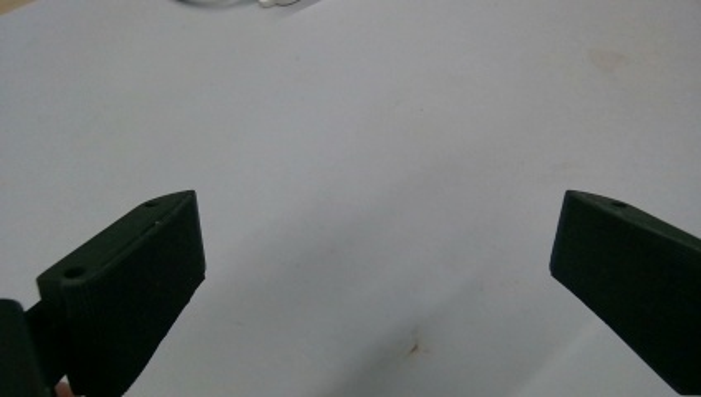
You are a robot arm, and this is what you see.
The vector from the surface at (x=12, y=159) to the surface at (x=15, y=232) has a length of 0.058 meters.
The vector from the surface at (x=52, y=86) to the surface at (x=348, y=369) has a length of 0.283 meters.
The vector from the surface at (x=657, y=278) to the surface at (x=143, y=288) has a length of 0.099 meters.
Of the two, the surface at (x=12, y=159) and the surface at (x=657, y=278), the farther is the surface at (x=12, y=159).
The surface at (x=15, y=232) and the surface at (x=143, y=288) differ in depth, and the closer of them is the surface at (x=143, y=288).
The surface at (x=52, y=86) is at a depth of 0.255 meters.
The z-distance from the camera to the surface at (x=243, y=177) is 0.200 meters.
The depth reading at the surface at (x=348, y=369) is 0.148 meters.
